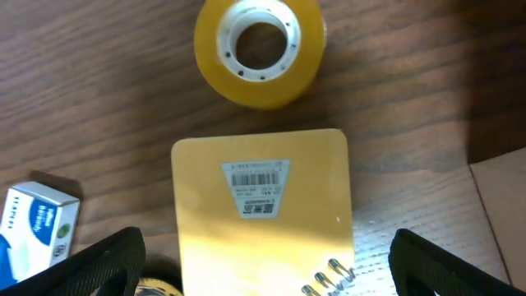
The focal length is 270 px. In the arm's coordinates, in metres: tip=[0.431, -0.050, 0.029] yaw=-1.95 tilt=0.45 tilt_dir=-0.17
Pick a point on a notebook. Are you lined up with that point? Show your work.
Notebook: pixel (261, 205)
Going straight down, the gripper lands at: (267, 223)
Offset right in the picture ≈ -0.003 m
Offset up in the picture ≈ 0.007 m
Picture right, in the arm's axes = (cos(yaw), sin(yaw)) = (cos(-1.95), sin(-1.95)) = (-0.370, -0.929)
Picture up, in the arm's axes = (-sin(yaw), cos(yaw)) = (0.929, -0.370)
Move = offset right × picture right + offset up × picture up = -0.003 × (-0.370, -0.929) + 0.007 × (0.929, -0.370) = (0.008, 0.000) m
Target = tip + move = (0.431, -0.050) + (0.008, 0.000) = (0.439, -0.050) m
Length of the move = √(0.008² + 0.000²) = 0.008 m
Lined up (within 0.02 m)? 0.008 < 0.02, so yes
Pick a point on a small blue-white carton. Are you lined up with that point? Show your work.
Small blue-white carton: pixel (38, 222)
Going straight down, the gripper lands at: (267, 223)
Offset right in the picture ≈ -0.110 m
Offset up in the picture ≈ -0.004 m
Picture right, in the arm's axes = (cos(yaw), sin(yaw)) = (cos(-1.95), sin(-1.95)) = (-0.370, -0.929)
Picture up, in the arm's axes = (-sin(yaw), cos(yaw)) = (0.929, -0.370)
Move = offset right × picture right + offset up × picture up = -0.110 × (-0.370, -0.929) + (-0.004) × (0.929, -0.370) = (0.037, 0.104) m
Target = tip + move = (0.431, -0.050) + (0.037, 0.104) = (0.468, 0.054) m
Length of the move = √(0.037² + 0.104²) = 0.110 m
Lined up (within 0.02 m)? 0.110 ≥ 0.02, so no
